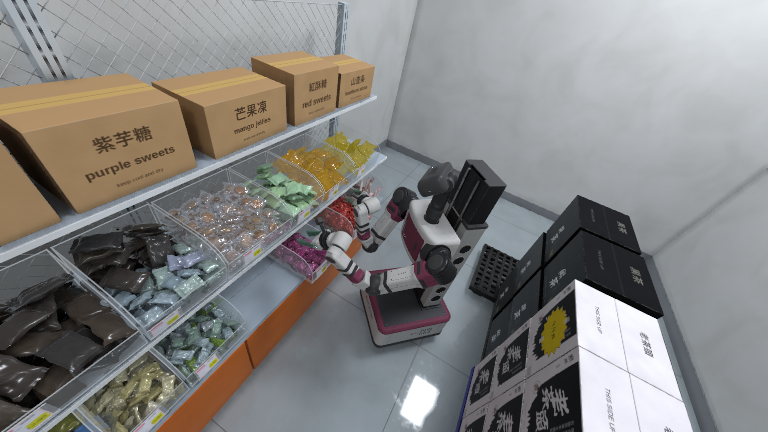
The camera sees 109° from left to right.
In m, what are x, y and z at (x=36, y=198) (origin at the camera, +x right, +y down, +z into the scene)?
(-0.693, -0.035, 0.549)

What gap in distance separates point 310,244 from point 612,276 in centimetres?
113.4

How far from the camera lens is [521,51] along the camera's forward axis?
7.438 feet

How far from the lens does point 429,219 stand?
44.40 inches

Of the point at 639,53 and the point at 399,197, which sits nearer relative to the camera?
the point at 399,197

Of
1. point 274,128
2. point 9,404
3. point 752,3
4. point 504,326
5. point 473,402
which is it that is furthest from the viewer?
point 752,3

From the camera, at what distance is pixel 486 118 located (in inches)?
104.61

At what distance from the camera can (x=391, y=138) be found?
325.7cm

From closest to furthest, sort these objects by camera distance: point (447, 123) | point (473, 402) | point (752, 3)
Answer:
point (473, 402)
point (752, 3)
point (447, 123)

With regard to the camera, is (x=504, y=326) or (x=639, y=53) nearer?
(x=504, y=326)

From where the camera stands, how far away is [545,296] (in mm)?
1204

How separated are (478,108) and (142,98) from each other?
8.493 feet

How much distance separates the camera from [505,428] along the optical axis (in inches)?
35.62

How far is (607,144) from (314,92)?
97.45 inches

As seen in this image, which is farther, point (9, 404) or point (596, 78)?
point (596, 78)

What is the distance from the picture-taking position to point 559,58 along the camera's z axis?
85.78 inches

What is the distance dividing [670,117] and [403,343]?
8.365 ft

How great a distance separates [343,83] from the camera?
1287mm

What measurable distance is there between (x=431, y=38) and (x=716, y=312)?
2.945 m

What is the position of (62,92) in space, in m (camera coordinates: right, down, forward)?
(-0.715, -0.275, 0.613)

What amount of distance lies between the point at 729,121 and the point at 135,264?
11.400 ft

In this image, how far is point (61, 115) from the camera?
552mm

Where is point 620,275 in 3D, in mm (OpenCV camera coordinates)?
(872, 219, 1016)
